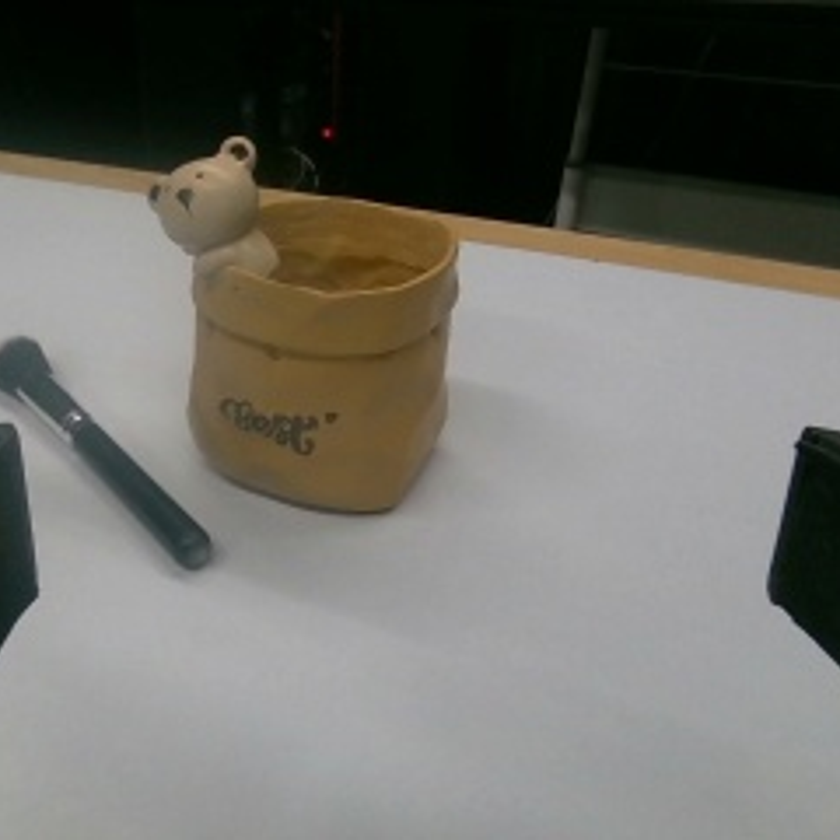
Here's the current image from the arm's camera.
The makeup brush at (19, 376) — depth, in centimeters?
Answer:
around 28.9 cm
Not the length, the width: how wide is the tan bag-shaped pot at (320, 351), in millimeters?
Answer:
around 73 mm
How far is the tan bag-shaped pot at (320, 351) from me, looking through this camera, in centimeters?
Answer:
around 20.3 cm
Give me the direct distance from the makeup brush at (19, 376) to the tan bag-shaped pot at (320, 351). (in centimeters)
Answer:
around 14.5 cm
